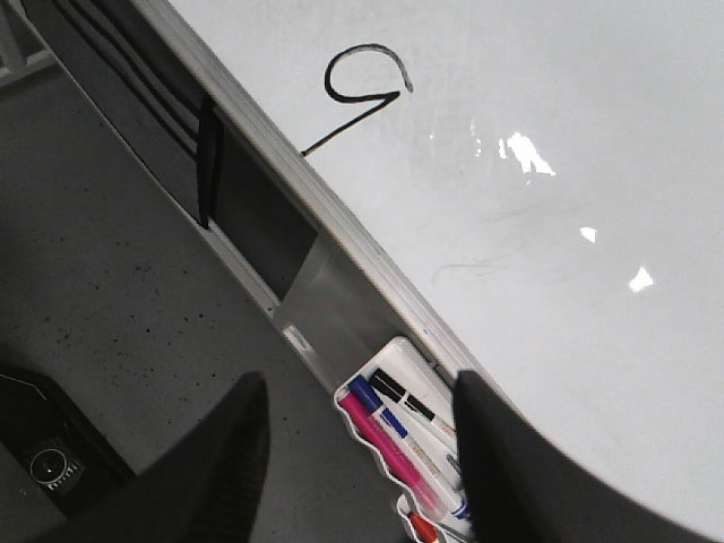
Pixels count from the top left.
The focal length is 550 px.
Does aligning the hand with the whiteboard seen at (539, 186) involve moving right? Write 1 for yes and 0 for no.

1

How far left or right, up or down, and forward or back must the fingertips move to reach the blue marker seen at (456, 503)?

0.077 m right, 0.277 m down and 0.258 m forward

After a 0.5 m push forward along its pointing axis, is the end effector still shy of the whiteboard seen at (539, 186)? Write 1 for yes and 0 for no.

0

